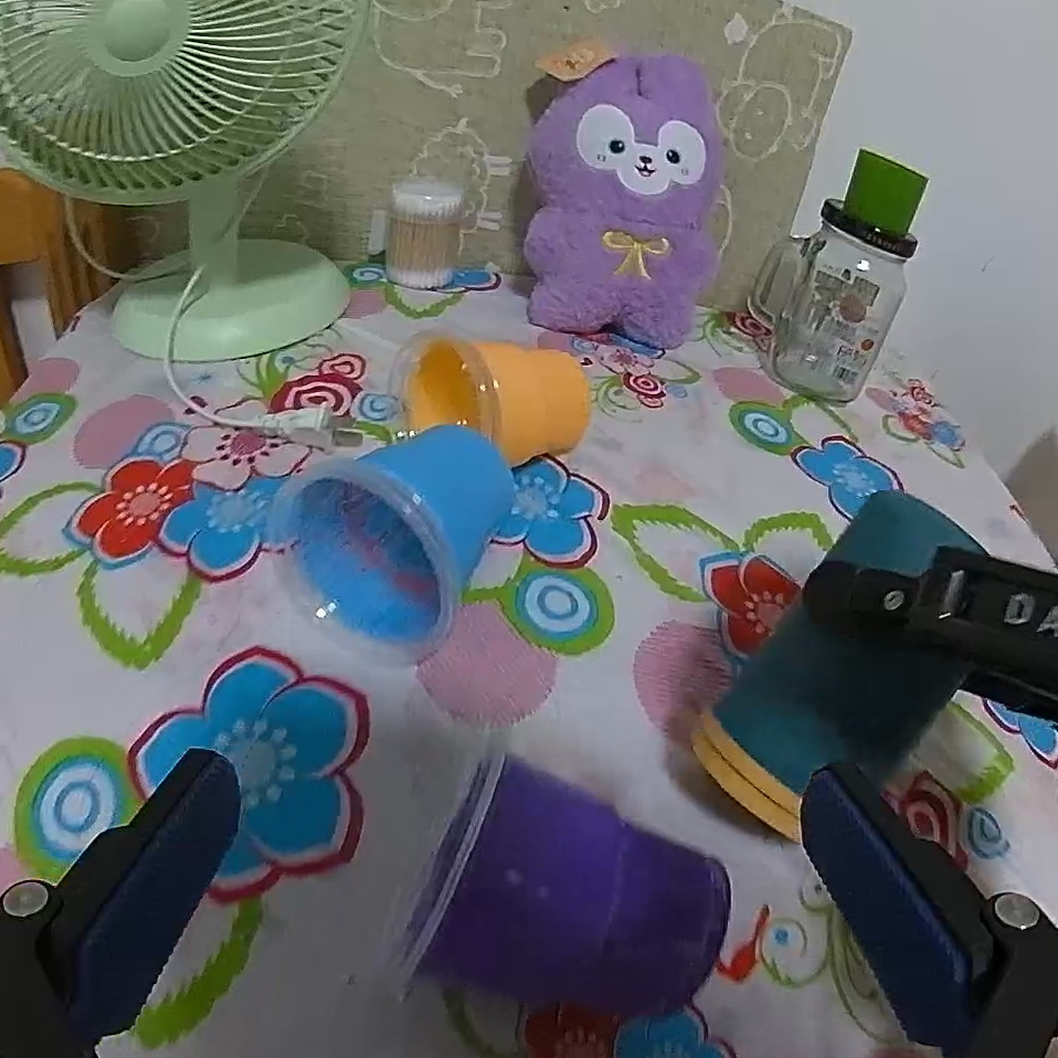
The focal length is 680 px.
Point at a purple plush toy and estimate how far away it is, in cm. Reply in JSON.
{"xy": [628, 152], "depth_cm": 39.0}
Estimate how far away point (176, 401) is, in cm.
35.0
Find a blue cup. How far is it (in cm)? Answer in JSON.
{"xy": [383, 536], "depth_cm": 26.4}
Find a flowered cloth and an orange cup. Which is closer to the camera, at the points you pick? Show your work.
Flowered cloth: pixel (82, 616), depth ≈ 24.0 cm
Orange cup: pixel (506, 391), depth ≈ 28.5 cm
Compare the depths: 24.0 < 28.5
Answer: flowered cloth
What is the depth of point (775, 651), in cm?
20.6
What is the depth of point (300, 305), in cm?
41.1
